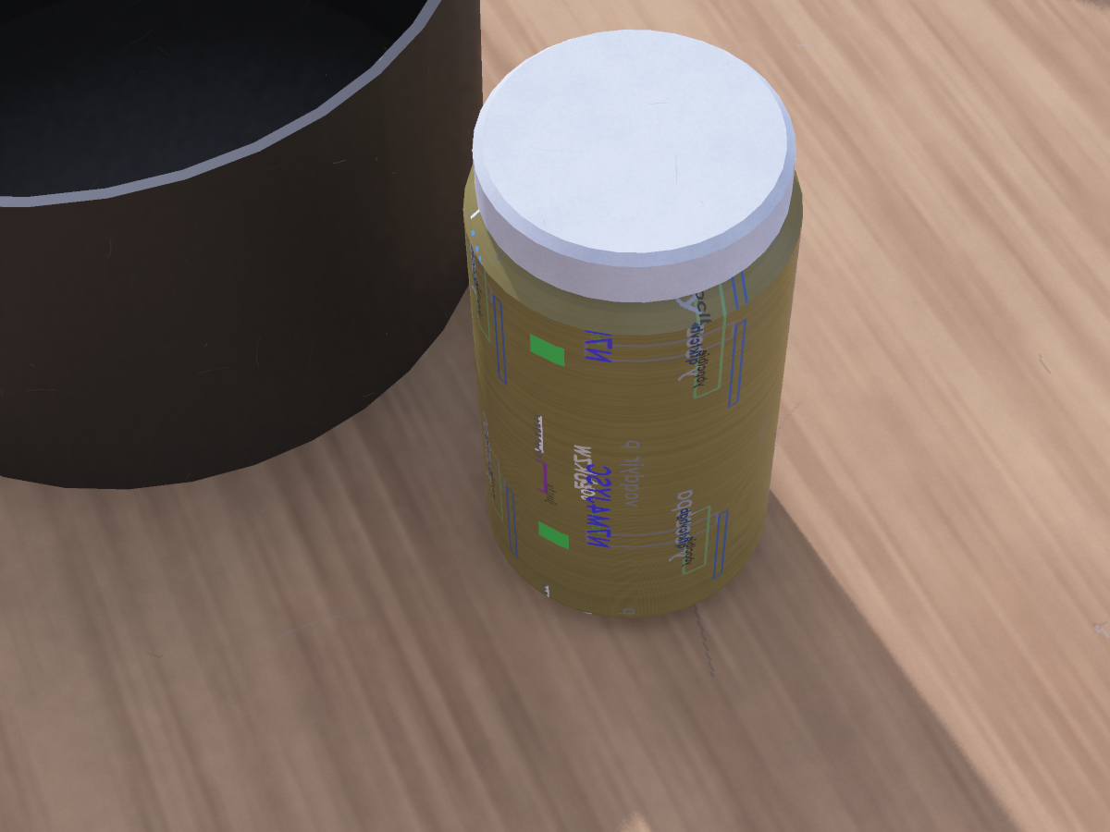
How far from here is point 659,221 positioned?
1.314ft

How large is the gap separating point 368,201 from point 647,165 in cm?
10.2

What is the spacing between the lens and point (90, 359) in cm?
48.6

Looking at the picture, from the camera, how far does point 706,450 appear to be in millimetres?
449

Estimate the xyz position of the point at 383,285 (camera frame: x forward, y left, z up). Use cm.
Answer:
(51.7, 4.4, 3.3)

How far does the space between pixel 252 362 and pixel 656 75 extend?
138 millimetres

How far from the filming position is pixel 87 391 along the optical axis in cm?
49.7

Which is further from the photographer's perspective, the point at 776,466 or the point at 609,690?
the point at 776,466

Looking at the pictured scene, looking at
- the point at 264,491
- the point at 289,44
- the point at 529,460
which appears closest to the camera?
the point at 529,460

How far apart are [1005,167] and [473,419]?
0.18 meters

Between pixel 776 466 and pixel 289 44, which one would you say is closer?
pixel 776 466

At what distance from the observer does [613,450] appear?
44.3 cm

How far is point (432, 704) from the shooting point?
1.626ft

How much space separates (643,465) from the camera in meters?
0.45

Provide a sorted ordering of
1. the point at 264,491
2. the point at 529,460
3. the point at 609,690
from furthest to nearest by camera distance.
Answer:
the point at 264,491
the point at 609,690
the point at 529,460

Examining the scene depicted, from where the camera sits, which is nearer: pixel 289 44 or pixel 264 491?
pixel 264 491

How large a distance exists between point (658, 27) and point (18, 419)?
24.1 cm

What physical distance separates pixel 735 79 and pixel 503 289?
0.07 metres

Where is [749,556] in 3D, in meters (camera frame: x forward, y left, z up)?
(0.511, -0.049, -0.036)

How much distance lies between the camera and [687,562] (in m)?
0.48

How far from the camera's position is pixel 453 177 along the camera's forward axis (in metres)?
0.53

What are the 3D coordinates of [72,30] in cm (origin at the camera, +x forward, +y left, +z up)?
(63.0, 15.0, 12.0)

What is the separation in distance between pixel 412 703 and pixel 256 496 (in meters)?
0.07
